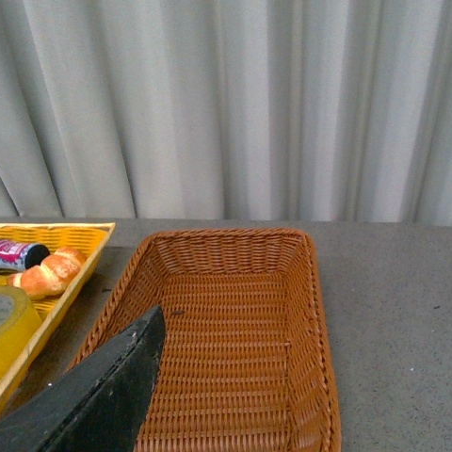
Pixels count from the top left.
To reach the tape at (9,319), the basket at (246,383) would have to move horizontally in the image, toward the left.
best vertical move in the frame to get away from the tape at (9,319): up
